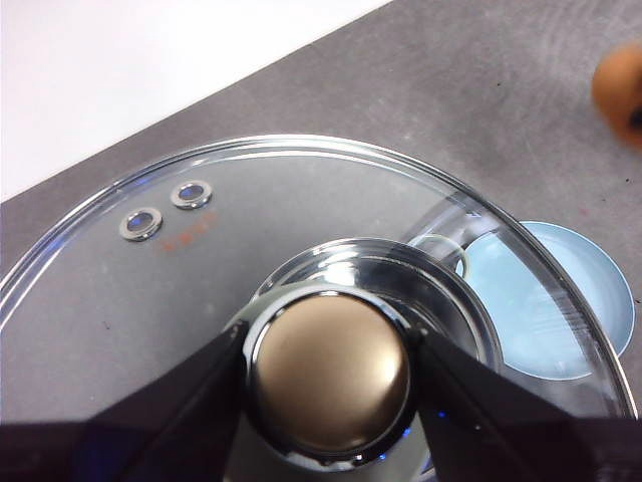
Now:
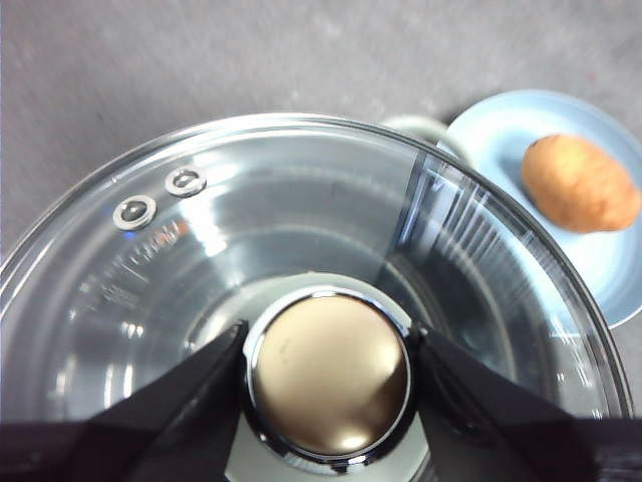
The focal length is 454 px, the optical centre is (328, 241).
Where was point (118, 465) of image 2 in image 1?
on the gripper
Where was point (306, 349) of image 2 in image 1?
moved
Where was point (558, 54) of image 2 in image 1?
[557, 197]
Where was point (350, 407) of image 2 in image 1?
moved
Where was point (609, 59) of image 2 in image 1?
[597, 200]
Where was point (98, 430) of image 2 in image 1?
on the gripper
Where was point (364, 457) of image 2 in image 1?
moved
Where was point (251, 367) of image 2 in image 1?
moved
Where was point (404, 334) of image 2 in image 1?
moved
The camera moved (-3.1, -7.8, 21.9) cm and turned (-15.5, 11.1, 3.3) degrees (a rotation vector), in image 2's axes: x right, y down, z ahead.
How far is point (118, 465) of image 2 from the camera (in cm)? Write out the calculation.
Same point in image 1: it moves with the camera, so can't triangulate
Depth by eye ~ 6.5 cm
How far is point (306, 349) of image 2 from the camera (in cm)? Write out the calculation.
Same point in image 1: it moved, so can't triangulate
Depth by eye ~ 10.7 cm
